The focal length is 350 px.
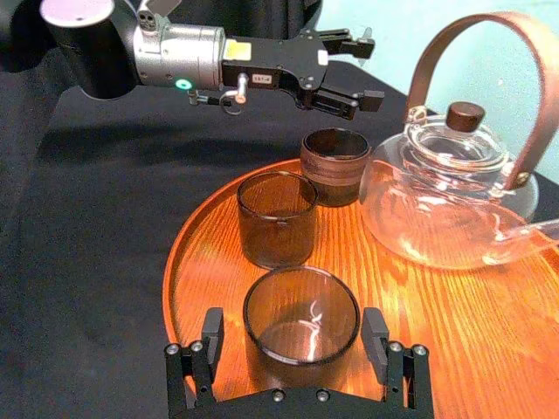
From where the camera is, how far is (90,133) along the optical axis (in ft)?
1.67

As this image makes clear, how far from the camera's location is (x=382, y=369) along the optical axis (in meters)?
0.15

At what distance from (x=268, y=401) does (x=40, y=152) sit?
19.68 inches

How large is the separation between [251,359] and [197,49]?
262mm

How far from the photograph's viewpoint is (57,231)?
1.111 feet

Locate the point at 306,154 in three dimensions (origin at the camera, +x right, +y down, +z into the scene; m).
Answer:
(0.024, -0.060, 0.342)

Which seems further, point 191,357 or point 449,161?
point 449,161

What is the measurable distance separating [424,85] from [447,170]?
0.09 metres

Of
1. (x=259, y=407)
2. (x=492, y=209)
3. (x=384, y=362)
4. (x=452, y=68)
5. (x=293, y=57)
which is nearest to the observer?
(x=259, y=407)

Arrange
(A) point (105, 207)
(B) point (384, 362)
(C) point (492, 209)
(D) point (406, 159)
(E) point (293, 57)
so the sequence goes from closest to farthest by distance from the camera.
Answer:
(B) point (384, 362) < (C) point (492, 209) < (D) point (406, 159) < (E) point (293, 57) < (A) point (105, 207)

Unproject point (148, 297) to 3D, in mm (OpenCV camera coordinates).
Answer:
(-107, 66, 275)

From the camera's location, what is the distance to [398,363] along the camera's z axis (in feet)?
0.48

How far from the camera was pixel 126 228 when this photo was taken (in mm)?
341

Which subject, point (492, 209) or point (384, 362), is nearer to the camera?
point (384, 362)

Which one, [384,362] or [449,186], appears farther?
[449,186]

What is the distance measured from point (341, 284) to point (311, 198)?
105mm

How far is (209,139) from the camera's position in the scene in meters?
0.49

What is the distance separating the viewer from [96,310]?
0.27 meters

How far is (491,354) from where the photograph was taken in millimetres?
232

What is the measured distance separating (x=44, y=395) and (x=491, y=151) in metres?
0.35

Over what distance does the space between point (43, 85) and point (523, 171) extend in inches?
34.38

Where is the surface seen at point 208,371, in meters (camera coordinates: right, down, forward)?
(-0.031, 0.067, 0.146)

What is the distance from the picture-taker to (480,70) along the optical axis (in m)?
0.48
